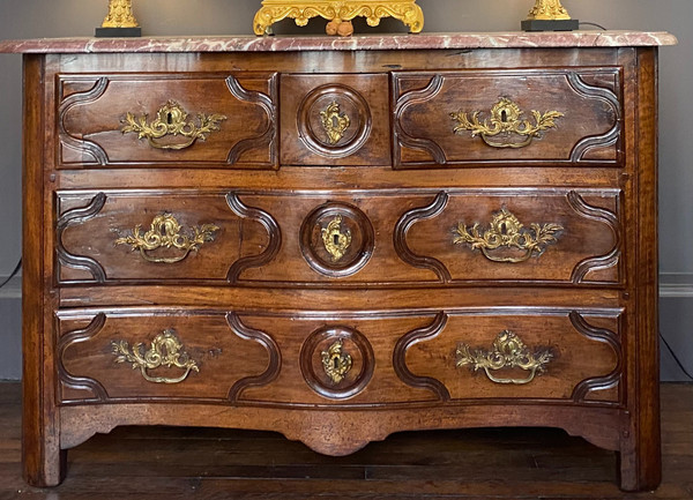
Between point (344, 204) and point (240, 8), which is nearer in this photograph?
point (344, 204)

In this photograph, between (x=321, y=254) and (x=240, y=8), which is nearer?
(x=321, y=254)

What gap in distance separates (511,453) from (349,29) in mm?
1055

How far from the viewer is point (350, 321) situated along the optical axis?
183 centimetres

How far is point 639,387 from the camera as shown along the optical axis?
1849 mm

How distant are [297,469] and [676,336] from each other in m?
1.22

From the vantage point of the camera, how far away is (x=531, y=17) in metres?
2.23

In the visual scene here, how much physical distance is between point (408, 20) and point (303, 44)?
45 centimetres

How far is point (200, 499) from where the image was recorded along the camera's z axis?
1.88m

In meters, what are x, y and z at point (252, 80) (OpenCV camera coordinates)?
(-0.19, -0.34, 1.80)

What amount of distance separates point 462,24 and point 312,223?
3.22 feet

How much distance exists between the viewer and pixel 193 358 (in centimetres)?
188

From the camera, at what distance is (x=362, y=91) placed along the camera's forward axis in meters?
1.79

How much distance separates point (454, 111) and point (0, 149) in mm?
1473

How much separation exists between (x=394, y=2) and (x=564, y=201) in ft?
2.18

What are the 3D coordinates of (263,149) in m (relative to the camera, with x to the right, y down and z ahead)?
(-0.17, -0.20, 1.81)

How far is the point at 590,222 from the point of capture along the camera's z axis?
181 centimetres

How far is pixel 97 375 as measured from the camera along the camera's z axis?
6.22 ft

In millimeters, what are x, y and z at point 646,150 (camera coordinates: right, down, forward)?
(603, -200, 1801)

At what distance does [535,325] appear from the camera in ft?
6.06
